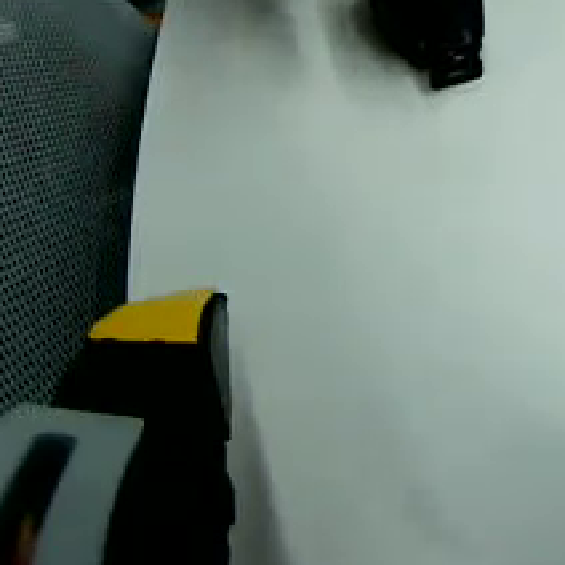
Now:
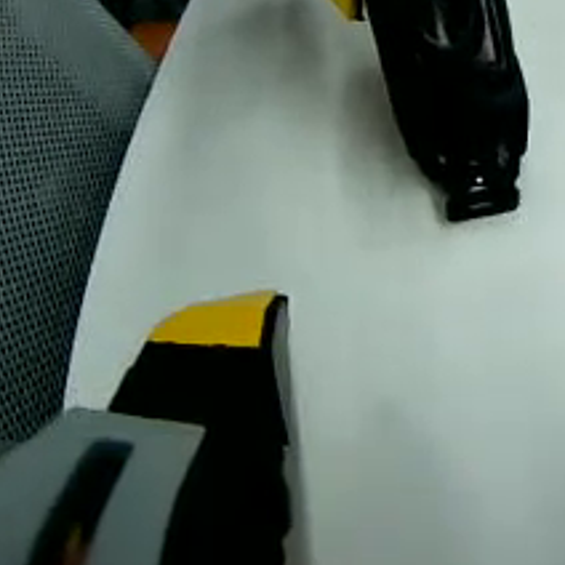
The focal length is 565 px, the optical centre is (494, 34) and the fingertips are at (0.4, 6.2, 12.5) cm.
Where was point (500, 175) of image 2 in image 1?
[467, 51]
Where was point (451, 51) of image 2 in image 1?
out of view
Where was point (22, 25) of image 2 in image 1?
[35, 3]
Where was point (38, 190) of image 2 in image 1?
[63, 148]
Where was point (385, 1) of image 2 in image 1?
out of view
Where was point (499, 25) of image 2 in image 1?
out of view
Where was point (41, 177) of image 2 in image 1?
[64, 135]
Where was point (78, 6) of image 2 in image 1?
out of view
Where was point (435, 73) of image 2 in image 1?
out of view
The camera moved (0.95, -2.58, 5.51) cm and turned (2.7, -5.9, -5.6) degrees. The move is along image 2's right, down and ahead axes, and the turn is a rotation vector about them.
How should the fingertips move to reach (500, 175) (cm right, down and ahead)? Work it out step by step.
Same point in image 1: (467, 51)
Lens distortion: small
With the camera's turn undone = (467, 51) rotated by (-2.7, 5.9, 5.6) degrees = (522, 78)
Parallax in y = 78 - 175 = -97 px
Pixels from centre = 78 - 34 = 44 px
Depth = (focal length * move down - pixels from centre * move ahead) / parallax = (565 * (-2.58) - 44 * 5.51) / (-97) = (-1457.7 - 242.44) / (-97) = -1700.14 / (-97) = 17.5 cm
Right of the camera = (x - centre x) * depth / focal length = (500 - 494) * 17.5 / 565 = 0.2 cm
Down from the camera = (y - centre y) * depth / focal length = (175 - 34) * 17.5 / 565 = 4.4 cm
From the fingertips = (right, down, depth) - fingertips = (0.2, 4.4, 17.5) - (0.4, 6.2, 12.5) = (-0.2, -1.8, 5.0) cm
If I closed now, would that point be between the fingertips? no
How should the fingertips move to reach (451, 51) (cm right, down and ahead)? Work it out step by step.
Same point in image 1: out of view, so can't triangulate
Estimated depth: about 16.7 cm
Right of the camera = (x - centre x) * depth / focal length = (451 - 494) * 16.7 / 565 = -1.3 cm
Down from the camera = (y - centre y) * depth / focal length = (51 - 34) * 16.7 / 565 = 0.5 cm
From the fingertips = (right, down, depth) - fingertips = (-1.3, 0.5, 16.7) - (0.4, 6.2, 12.5) = (-1.7, -5.7, 4.2) cm
If I closed now, would that point be between the fingertips? no
